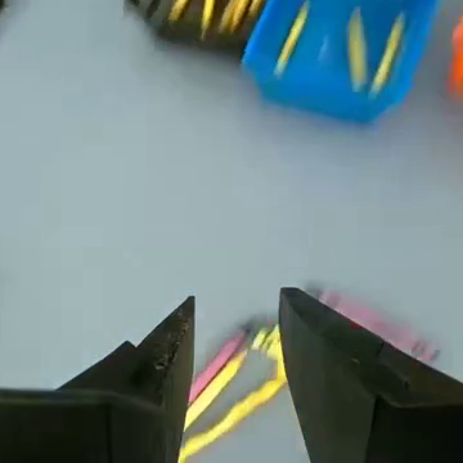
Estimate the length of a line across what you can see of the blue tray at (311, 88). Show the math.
Real size: about 11.5 cm
Edges: (243, 61), (418, 61)
Size in the image = 418 - 243 = 175 px
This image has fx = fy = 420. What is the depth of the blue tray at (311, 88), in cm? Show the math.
Depth = focal length * real size / size in the image = 420 * 11.5 / 175 = 27.6 cm
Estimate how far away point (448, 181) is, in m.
0.300
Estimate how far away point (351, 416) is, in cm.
6.4
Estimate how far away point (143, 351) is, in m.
0.071
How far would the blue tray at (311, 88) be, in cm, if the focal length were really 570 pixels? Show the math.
Depth = focal length * real size / size in the image = 570 * 11.5 / 175 = 37.5 cm
